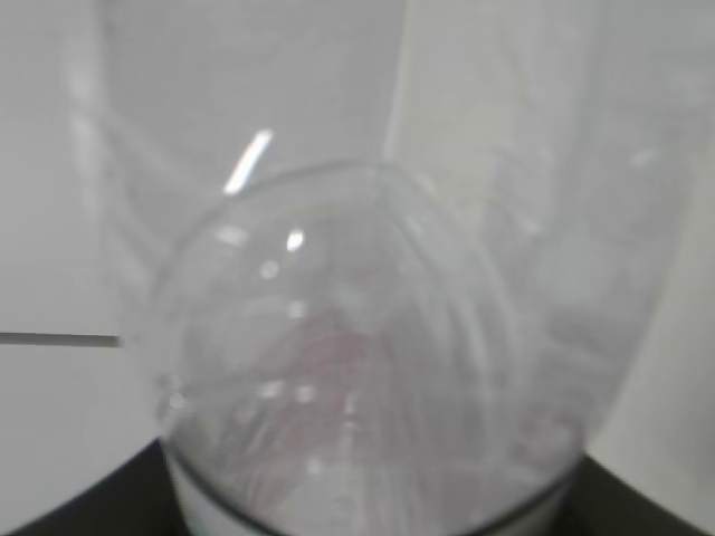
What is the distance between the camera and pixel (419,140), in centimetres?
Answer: 35.7
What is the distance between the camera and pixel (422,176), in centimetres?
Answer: 36.3
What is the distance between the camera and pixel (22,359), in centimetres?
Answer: 36.7
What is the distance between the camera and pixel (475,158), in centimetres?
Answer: 35.8
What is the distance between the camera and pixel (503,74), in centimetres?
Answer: 34.5
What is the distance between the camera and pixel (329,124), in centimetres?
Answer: 34.8
